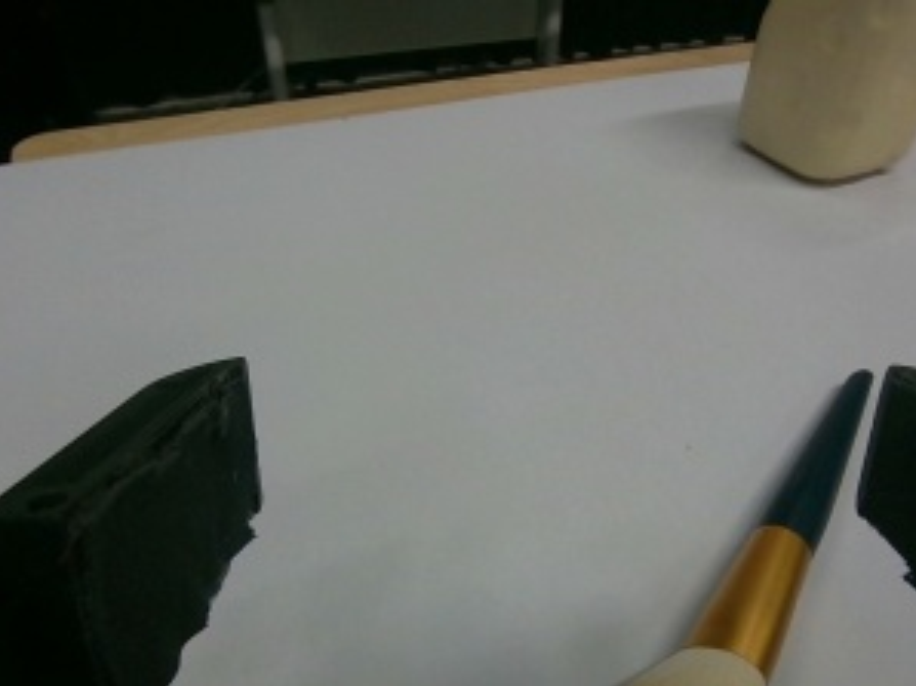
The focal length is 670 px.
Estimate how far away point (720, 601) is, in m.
0.171
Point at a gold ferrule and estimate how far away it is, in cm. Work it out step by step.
Pixel: (745, 622)
Edges: (722, 579), (792, 610)
Size in the image = sqrt((792 - 722)^2 + (610 - 579)^2) = 77 px
Physical size: about 1.9 cm
Depth = focal length * physical size / size in the image = 670 * 1.9 / 77 = 16.5 cm
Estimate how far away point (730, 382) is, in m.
0.257
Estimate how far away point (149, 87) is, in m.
1.955
